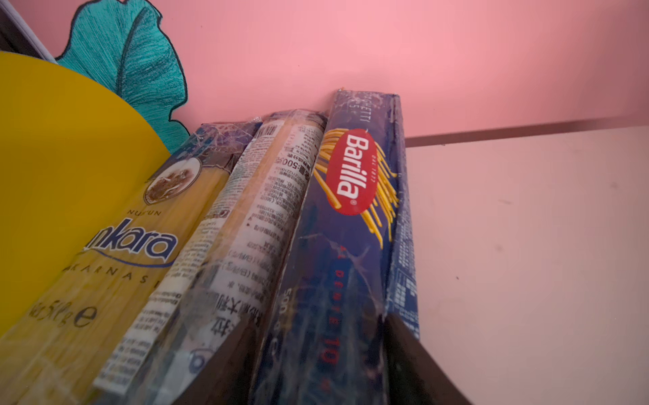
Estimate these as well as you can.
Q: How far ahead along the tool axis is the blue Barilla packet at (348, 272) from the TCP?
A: 0.011 meters
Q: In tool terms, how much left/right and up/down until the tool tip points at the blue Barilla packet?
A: Right: 0.013 meters; up: 0.017 meters
